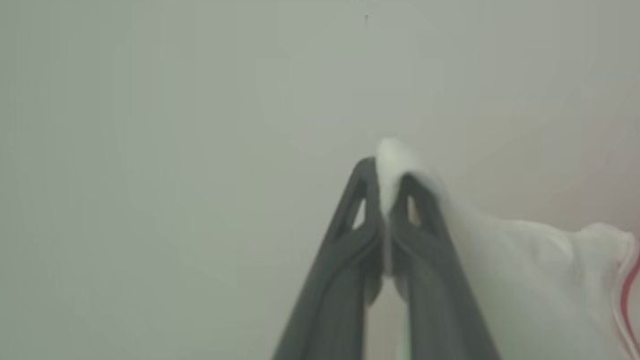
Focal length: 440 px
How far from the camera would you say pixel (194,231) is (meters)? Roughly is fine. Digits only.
0.40
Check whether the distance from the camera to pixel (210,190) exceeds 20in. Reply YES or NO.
NO.
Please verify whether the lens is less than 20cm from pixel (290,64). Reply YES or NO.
NO.
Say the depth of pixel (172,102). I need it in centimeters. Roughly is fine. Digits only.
37
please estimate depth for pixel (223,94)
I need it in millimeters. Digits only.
370
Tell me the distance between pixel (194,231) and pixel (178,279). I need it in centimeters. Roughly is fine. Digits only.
4
